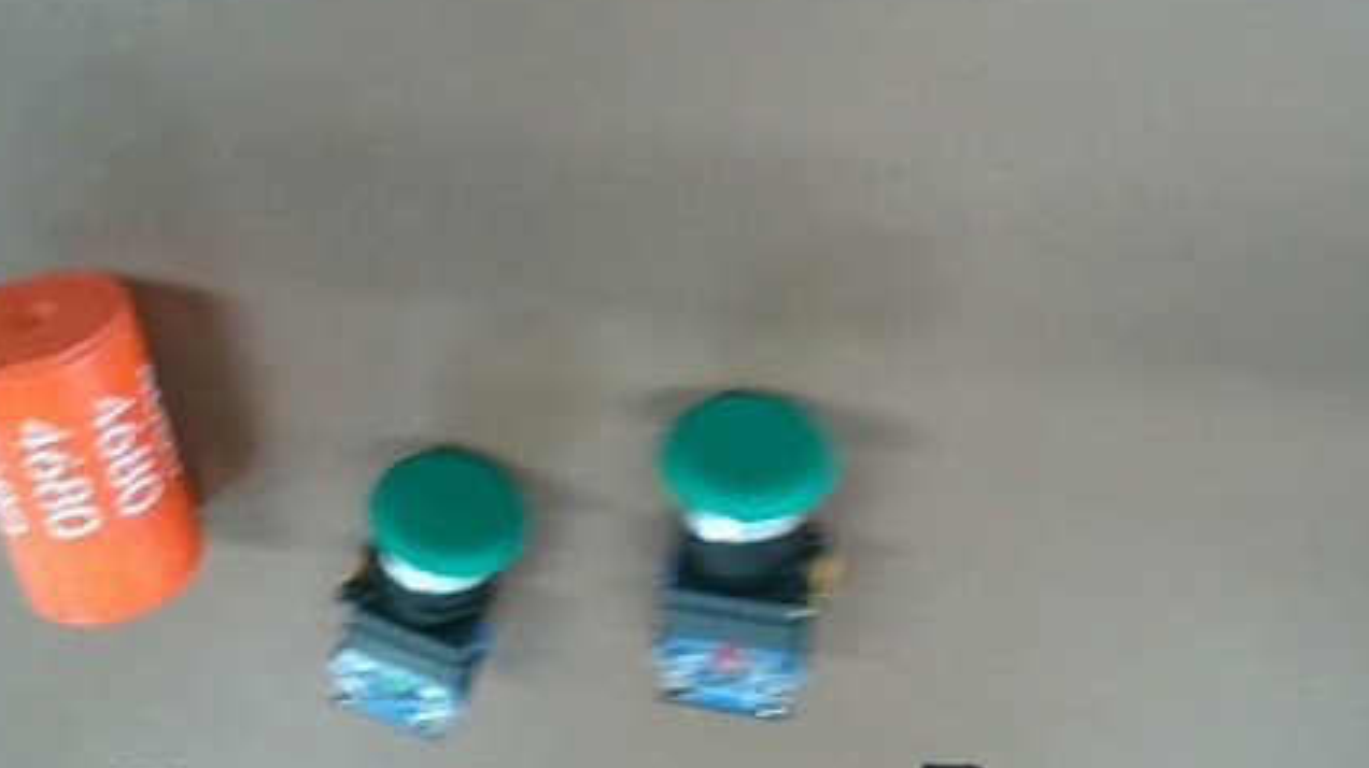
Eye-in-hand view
### What's the range from the camera to the orange can (inches)? Digits only.
11.2

### How much is the width of the green-capped button at (x=443, y=508) (inches)? Digits only.
1.5

### Estimate the distance that separates the green-capped button at (x=443, y=508) and the orange can at (x=40, y=363). Answer in inches. Digits only.
3.9

